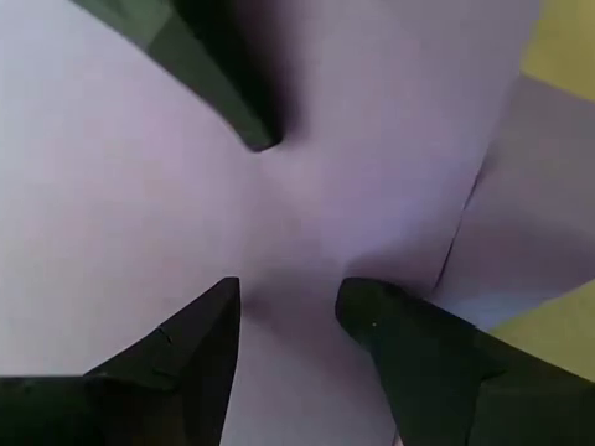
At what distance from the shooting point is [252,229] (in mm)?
109

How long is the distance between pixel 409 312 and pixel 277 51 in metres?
0.082

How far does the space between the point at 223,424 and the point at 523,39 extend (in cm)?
12.4

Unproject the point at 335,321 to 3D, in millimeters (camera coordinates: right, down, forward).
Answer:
(9, 24, 100)

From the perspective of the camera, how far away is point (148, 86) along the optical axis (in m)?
0.121

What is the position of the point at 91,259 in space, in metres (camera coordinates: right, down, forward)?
(-0.060, 0.011, 0.113)

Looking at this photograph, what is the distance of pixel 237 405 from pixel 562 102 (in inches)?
4.44

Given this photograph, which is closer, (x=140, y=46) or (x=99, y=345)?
(x=140, y=46)

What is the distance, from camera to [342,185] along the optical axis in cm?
10.9

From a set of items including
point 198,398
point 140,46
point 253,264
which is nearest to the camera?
point 198,398

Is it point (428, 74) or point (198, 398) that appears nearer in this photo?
point (198, 398)

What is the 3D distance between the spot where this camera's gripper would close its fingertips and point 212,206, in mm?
35

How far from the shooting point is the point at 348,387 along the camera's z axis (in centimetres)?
9.8

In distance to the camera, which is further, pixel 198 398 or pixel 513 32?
pixel 513 32

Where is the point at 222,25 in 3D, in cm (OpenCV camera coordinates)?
(-1.6, -4.1, 8.2)

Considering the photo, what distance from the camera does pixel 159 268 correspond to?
11.0cm

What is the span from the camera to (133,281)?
4.33 inches

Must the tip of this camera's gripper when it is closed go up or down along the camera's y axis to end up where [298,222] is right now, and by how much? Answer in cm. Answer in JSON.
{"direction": "up", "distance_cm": 2.0}

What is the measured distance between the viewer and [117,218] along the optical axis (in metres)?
0.114

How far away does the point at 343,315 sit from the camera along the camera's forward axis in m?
0.103

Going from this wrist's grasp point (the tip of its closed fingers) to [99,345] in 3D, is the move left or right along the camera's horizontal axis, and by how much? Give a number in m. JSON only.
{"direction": "left", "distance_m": 0.056}

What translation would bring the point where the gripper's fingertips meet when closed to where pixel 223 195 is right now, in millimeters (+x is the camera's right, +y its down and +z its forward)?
(-22, -28, 2)

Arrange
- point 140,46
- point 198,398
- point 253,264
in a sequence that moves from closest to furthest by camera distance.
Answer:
1. point 198,398
2. point 140,46
3. point 253,264

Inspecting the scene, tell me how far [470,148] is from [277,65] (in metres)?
0.058

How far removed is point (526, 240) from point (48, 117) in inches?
5.61

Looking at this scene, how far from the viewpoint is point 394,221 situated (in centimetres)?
10.6
